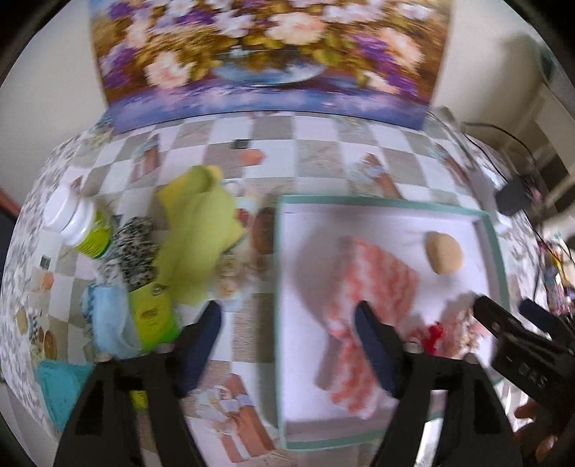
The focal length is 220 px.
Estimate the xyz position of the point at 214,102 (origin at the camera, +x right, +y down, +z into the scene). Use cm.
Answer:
(-11.7, -23.3, 28.8)

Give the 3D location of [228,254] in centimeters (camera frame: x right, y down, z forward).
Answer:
(-5.8, 0.8, 21.7)

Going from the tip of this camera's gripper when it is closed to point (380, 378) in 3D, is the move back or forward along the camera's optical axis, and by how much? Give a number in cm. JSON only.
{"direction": "back", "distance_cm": 5.8}

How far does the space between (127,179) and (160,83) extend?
0.557ft

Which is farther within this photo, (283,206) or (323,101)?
(323,101)

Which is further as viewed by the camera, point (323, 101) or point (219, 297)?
point (323, 101)

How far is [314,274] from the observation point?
0.208 meters

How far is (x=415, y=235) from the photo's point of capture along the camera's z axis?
225mm

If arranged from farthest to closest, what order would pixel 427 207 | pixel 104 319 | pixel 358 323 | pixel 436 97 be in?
pixel 436 97 → pixel 427 207 → pixel 104 319 → pixel 358 323

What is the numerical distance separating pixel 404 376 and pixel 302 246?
0.540 feet

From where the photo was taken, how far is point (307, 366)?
0.177 m

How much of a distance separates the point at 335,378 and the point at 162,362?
0.483 feet

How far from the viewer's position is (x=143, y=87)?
239mm

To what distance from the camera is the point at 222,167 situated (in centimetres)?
25.8

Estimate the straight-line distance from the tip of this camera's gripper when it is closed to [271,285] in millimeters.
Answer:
78

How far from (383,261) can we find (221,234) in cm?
13.6

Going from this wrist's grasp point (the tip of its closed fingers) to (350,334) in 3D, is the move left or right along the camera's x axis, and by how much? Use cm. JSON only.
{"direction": "right", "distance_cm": 5.3}

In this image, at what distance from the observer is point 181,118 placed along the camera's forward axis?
304 mm

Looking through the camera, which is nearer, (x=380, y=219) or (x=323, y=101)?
(x=380, y=219)

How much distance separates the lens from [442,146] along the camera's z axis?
0.298 m

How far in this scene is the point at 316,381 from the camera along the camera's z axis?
17.2cm

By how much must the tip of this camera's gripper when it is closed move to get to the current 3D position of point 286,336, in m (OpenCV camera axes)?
(0.000, 0.045, 0.056)

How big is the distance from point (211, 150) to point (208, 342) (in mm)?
261

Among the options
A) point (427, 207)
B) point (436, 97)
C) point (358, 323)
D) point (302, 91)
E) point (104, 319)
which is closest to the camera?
point (358, 323)

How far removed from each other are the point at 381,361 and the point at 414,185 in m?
0.257

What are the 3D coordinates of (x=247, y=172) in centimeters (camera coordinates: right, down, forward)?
(-4.7, -8.9, 25.4)

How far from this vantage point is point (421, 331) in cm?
17.1
